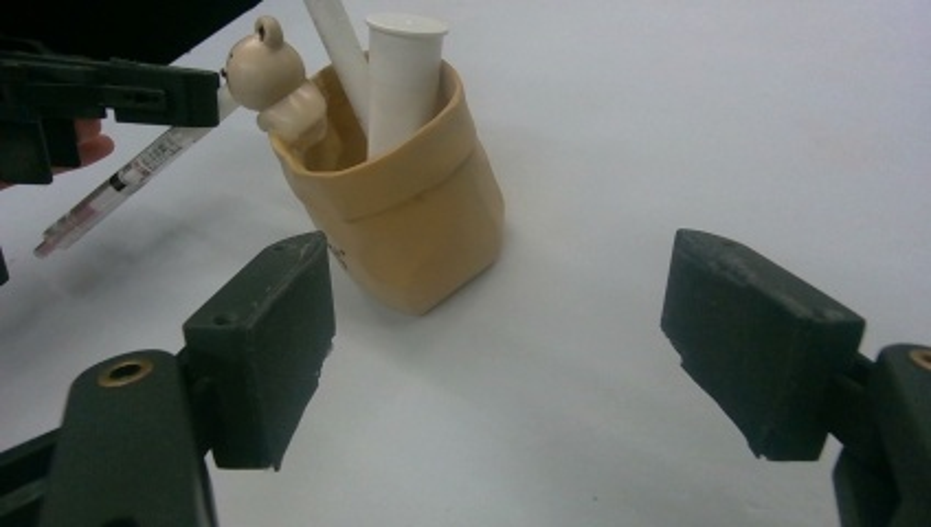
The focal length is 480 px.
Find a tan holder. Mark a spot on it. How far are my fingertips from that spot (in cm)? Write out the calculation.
Where the fingertips would meet: at (502, 291), depth ≈ 11.2 cm
Tan holder: at (405, 207), depth ≈ 15.3 cm
Forward = object depth - fingertip depth = 15.3 - 11.2 = 4.1 cm
Right of the fingertips ≈ -2.8 cm
Down from the fingertips ≈ -2.4 cm
Distance = sqrt(forward^2 + right^2 + down^2) = sqrt(4.1^2 + (-2.8)^2 + (-2.4)^2) = 5.5 cm
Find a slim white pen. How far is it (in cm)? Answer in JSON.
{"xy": [165, 148], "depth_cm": 22.1}
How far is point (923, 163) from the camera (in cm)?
18.1
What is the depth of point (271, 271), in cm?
8.3
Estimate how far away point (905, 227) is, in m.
0.17
